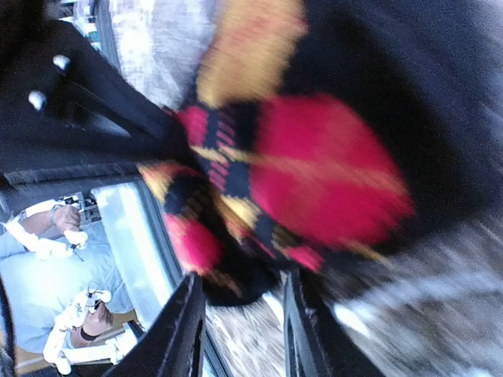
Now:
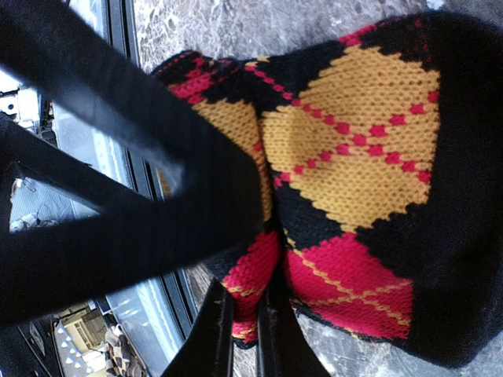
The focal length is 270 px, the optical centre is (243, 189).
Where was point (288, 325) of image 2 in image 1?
on the gripper
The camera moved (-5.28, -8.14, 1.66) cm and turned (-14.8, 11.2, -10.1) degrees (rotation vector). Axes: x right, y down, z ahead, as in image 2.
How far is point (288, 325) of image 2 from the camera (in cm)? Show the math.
Match in image 1: it moves with the camera, so can't triangulate
Depth by eye: about 5.2 cm
